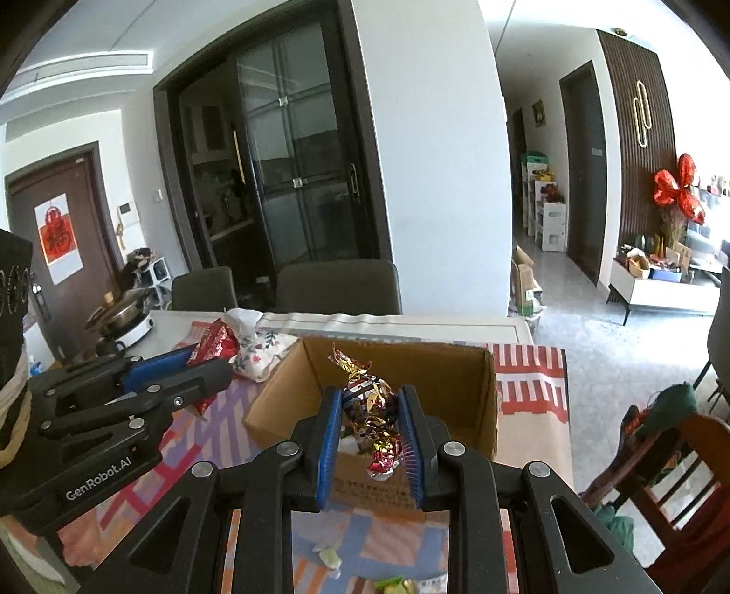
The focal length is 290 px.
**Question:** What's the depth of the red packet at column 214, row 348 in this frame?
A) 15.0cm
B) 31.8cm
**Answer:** A) 15.0cm

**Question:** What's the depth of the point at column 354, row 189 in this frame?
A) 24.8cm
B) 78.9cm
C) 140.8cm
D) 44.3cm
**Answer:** C) 140.8cm

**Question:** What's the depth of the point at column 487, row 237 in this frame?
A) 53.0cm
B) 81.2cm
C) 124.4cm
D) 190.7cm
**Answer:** C) 124.4cm

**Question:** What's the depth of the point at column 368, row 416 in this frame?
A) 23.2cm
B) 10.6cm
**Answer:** B) 10.6cm

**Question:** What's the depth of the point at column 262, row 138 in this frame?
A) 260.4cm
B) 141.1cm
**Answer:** B) 141.1cm

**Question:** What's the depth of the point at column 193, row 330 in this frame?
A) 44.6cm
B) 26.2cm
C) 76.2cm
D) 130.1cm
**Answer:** C) 76.2cm

